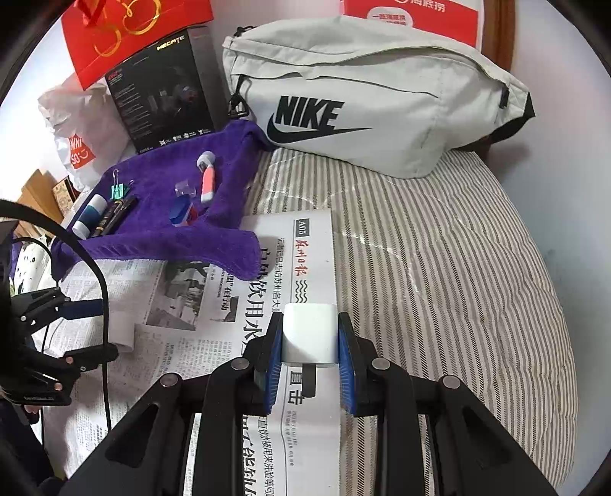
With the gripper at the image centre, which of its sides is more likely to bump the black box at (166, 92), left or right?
Left.
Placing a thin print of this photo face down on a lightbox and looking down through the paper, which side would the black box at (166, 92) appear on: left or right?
Right.
